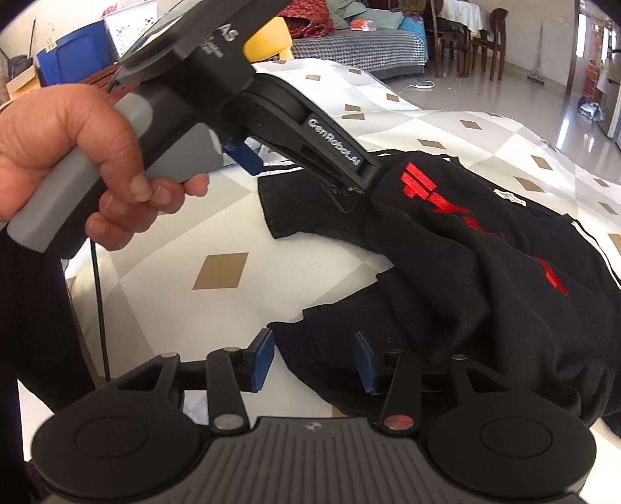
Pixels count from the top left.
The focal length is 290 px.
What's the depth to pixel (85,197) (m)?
0.104 meters

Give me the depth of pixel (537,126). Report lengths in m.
1.280 meters

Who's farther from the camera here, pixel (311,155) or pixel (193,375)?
Pixel (311,155)

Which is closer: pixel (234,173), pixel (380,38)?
Pixel (234,173)

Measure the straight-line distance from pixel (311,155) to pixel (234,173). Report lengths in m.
0.261 meters

